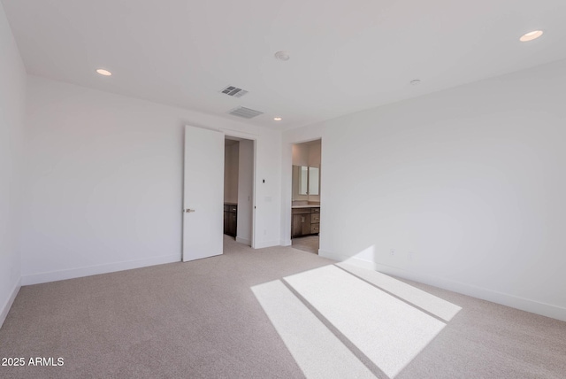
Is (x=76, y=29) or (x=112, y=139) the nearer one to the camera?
(x=76, y=29)

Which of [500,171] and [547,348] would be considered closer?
[547,348]

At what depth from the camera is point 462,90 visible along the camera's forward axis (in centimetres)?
318

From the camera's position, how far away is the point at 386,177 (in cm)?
395

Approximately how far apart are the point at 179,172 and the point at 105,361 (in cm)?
308

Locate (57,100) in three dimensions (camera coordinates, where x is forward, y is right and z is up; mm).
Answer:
(3305, -3009, 1183)

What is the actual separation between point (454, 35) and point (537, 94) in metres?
1.36

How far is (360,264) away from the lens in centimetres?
423

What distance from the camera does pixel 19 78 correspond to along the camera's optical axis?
2.68 m

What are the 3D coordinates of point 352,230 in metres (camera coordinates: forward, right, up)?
(4.39, 1.23, -0.73)

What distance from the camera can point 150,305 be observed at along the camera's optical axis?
269cm

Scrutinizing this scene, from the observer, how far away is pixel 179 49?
2.50m

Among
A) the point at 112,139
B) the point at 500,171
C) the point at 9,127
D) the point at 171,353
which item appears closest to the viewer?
the point at 171,353

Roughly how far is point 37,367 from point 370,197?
163 inches

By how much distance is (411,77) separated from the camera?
3.02 metres

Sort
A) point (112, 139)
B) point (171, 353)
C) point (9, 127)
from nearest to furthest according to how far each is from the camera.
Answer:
point (171, 353)
point (9, 127)
point (112, 139)

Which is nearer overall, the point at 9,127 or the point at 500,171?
the point at 9,127

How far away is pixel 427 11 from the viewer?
6.36 ft

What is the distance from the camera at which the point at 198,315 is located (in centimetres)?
249

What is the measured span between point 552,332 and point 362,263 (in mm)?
2233

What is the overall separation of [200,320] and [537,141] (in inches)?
157

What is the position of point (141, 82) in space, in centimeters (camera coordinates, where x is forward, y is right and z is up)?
(330, -187, 142)

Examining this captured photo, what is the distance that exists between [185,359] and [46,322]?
152cm
